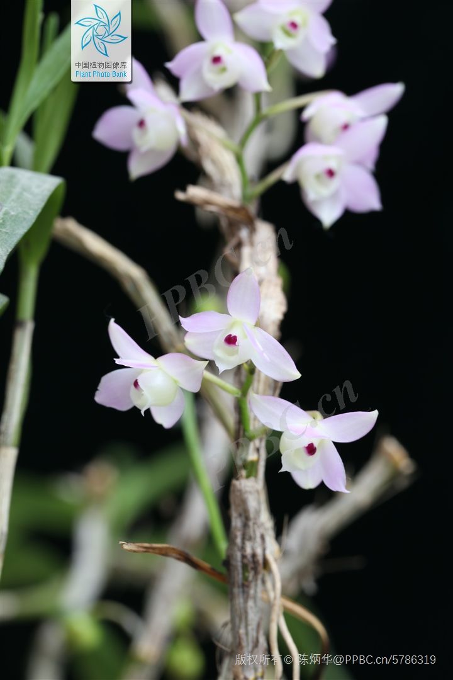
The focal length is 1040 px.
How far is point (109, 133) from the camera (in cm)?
30.9
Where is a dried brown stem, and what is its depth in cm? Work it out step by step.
Position in the image: (223, 579)
Opposite edges: (121, 541), (325, 630)
Span in the image = √((325 - 121)² + (630 - 541)²) = 223 px
True span ≈ 5.6 cm
Distance = focal length · true span / span in the image = 1040 · 5.6 / 223 = 26.1 cm
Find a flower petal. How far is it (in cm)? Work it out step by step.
Position in the image: (348, 425)
Opposite edges: (318, 431), (376, 419)
Span in the image = √((376 - 318)² + (431 - 419)²) = 59 px
True span ≈ 1.4 cm
Distance = focal length · true span / span in the image = 1040 · 1.4 / 59 = 24.7 cm
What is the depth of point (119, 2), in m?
0.299
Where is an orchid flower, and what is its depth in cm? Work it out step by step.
Position in the image: (312, 440)
Opposite edges: (250, 407), (343, 464)
Span in the image = √((343 - 250)² + (464 - 407)²) = 109 px
True span ≈ 2.5 cm
Distance = focal length · true span / span in the image = 1040 · 2.5 / 109 = 23.9 cm
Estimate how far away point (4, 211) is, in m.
0.258
